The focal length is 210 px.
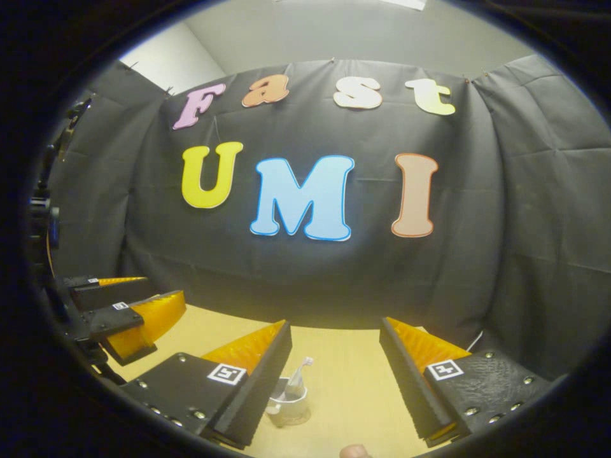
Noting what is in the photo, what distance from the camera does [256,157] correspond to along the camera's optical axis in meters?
0.745

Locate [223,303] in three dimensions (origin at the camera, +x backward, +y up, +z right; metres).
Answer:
(-0.745, -0.337, -0.345)

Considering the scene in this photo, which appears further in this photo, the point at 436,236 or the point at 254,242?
the point at 254,242

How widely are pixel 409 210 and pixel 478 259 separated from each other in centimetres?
33.9

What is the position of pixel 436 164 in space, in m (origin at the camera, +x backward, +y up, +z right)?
(-0.592, 0.272, 0.462)

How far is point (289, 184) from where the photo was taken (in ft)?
2.313

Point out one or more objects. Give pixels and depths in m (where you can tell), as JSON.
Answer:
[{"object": "clear cup", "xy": [289, 407]}, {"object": "wooden desktop", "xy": [345, 375], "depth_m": 0.379}, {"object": "toothbrush", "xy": [296, 380]}]

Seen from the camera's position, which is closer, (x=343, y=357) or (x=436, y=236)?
(x=343, y=357)

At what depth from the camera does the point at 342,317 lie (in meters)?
0.650

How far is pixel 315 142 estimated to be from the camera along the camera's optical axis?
695mm

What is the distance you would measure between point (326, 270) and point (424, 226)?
369 mm

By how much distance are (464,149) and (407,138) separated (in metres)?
0.250

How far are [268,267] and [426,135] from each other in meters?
0.821

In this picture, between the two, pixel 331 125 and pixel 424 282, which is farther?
pixel 331 125

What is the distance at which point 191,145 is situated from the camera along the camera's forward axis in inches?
31.18

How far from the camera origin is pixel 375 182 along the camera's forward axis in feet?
2.069

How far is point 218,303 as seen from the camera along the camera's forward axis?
29.47 inches

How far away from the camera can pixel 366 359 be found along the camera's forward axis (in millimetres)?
448
